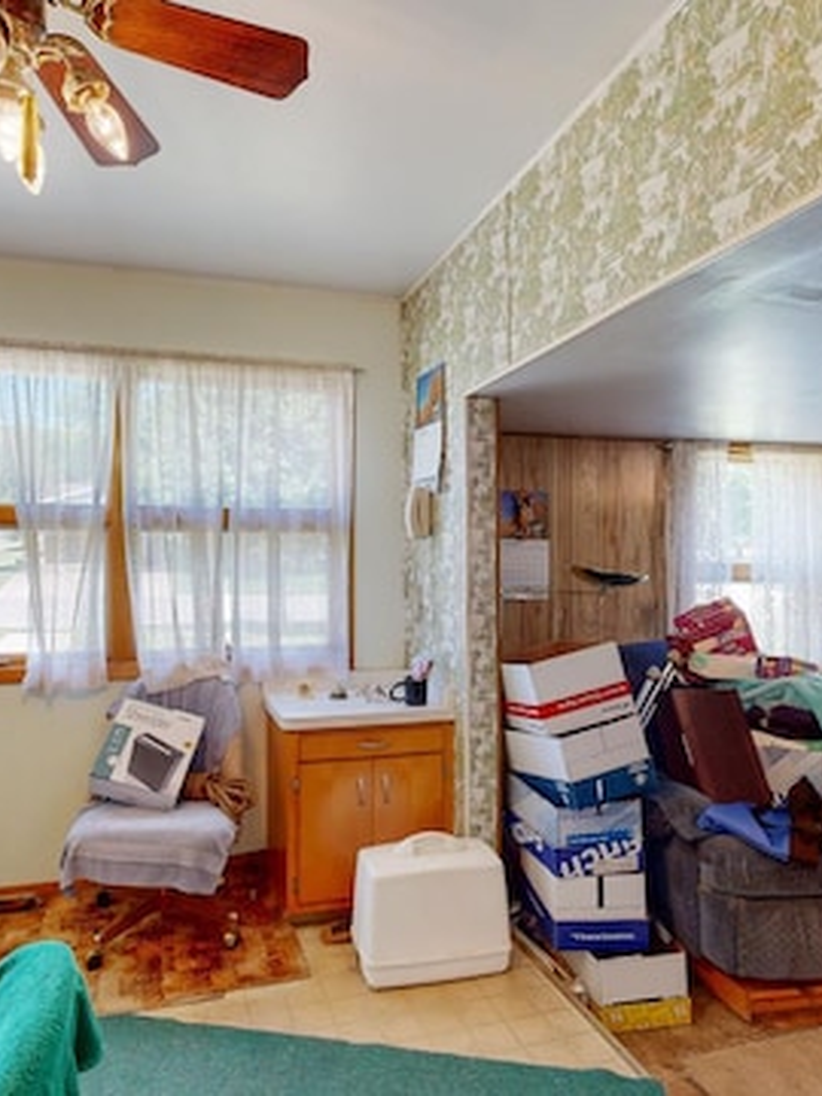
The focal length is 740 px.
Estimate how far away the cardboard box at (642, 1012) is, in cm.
227.3
